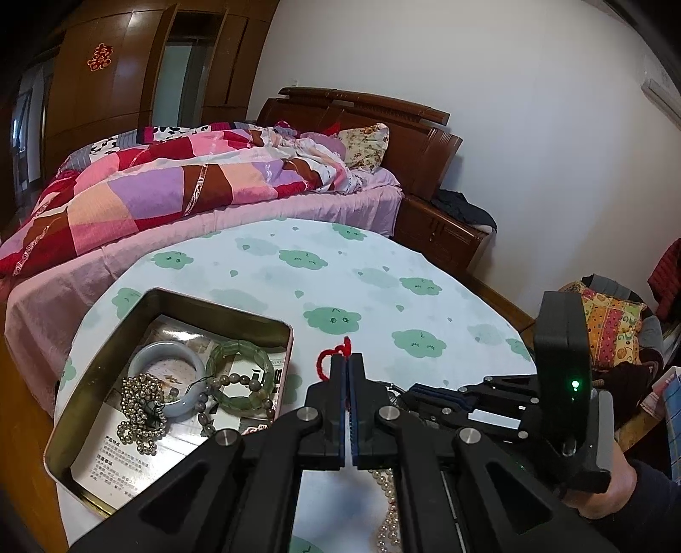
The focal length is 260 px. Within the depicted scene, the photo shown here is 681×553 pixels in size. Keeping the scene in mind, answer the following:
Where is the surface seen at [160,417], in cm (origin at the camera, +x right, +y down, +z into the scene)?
(-13.6, 9.2, 14.4)

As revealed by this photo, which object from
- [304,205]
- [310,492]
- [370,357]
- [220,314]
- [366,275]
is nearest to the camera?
[310,492]

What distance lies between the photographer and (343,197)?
3.860ft

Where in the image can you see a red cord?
(346, 347)

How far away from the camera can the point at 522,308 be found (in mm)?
1543

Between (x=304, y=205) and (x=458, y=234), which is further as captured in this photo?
(x=458, y=234)

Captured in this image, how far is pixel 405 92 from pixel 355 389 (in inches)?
83.43

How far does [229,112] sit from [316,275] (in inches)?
132.16

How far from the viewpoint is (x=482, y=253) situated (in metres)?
1.47

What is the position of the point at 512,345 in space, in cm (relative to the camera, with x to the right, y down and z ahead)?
(25.2, 7.8, 32.8)

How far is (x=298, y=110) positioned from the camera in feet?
6.33

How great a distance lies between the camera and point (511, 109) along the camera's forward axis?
109.5 centimetres

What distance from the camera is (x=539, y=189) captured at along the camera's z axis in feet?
3.95

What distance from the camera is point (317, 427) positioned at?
0.244 ft

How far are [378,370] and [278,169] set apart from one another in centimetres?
100.4

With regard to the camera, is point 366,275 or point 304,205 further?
point 304,205

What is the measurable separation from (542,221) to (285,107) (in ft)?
7.79

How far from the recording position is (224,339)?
0.23m
